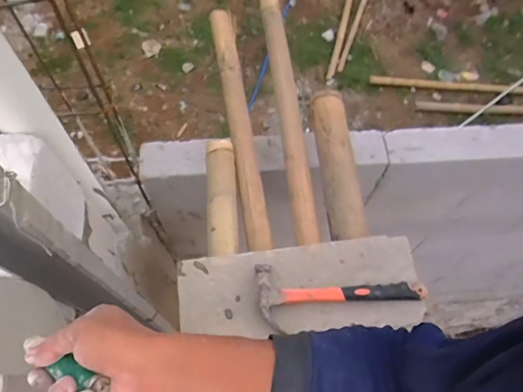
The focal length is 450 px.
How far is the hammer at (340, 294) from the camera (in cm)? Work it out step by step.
Edges: (255, 274), (426, 295)
Physical size parallel to the image plane ~ 28.8 cm
Apparent size = sqrt((426 - 255)**2 + (295 - 274)**2) = 172 px
Depth = focal length * physical size / apparent size = 450 * 28.8 / 172 = 75.3 cm
